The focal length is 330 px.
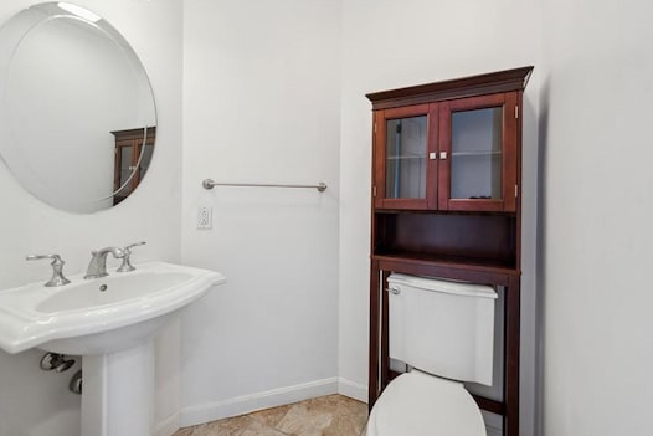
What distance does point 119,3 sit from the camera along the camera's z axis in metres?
1.33

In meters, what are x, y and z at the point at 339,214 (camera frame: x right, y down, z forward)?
(0.08, -0.03, 1.94)

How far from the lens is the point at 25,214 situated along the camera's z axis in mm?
1109

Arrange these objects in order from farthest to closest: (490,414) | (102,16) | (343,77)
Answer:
1. (343,77)
2. (490,414)
3. (102,16)

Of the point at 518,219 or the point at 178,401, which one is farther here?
the point at 178,401

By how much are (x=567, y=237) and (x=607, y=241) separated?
311 millimetres

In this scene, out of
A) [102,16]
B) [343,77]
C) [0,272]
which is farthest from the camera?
[343,77]

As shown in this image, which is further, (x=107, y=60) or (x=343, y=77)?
(x=343, y=77)

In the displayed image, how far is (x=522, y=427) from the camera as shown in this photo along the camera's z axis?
1.50 m

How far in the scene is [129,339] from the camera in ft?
3.27

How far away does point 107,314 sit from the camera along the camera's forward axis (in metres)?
0.90

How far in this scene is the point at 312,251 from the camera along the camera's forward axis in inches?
74.6

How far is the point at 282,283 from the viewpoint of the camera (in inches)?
72.4

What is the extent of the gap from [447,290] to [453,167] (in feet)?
1.72

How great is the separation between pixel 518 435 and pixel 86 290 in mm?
1714

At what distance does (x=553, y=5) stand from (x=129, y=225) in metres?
1.88

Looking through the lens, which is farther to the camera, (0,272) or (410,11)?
(410,11)

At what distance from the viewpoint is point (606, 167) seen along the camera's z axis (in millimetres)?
680

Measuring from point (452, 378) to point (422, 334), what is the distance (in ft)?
0.66

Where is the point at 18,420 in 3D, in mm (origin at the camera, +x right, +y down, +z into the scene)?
(-1021, 667, 1112)

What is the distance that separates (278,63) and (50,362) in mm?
1623

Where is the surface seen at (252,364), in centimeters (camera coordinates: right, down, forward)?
(-40, 79, 180)

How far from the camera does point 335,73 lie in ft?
6.23
